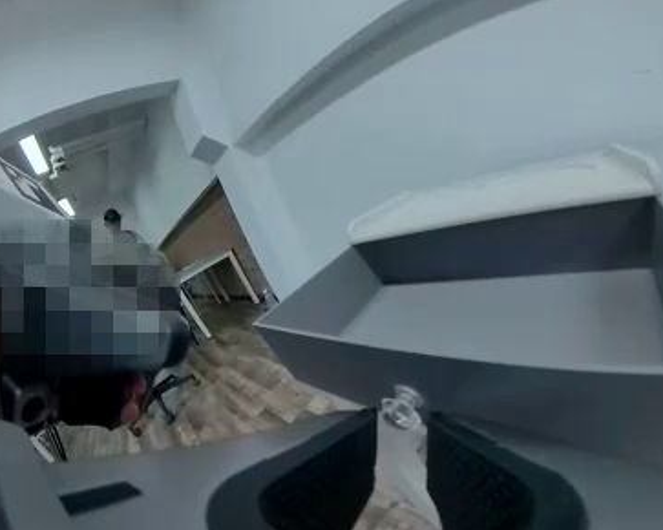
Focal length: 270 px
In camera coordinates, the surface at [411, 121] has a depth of 1.1 metres.
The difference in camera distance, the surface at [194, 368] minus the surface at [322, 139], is 0.8 metres.
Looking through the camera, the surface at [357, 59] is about 1.2 metres away.
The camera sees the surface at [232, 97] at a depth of 1.7 metres.
